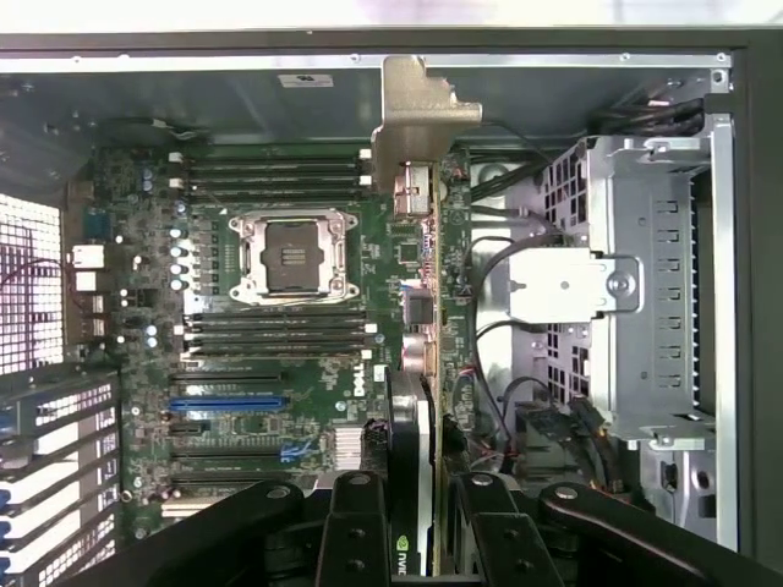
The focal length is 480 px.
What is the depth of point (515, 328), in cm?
40.3
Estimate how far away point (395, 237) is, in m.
0.389
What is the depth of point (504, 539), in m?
0.082
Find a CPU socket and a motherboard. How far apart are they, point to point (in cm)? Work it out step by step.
CPU socket: at (291, 250), depth ≈ 38.5 cm
Motherboard: at (275, 281), depth ≈ 38.5 cm
Gap across the image ≈ 2.8 cm
Depth gap = 38.5 − 38.5 = 0.0 cm
Total distance = √(gap across the image² + depth gap²) = √(2.8² + 0.0²) = 2.8 cm
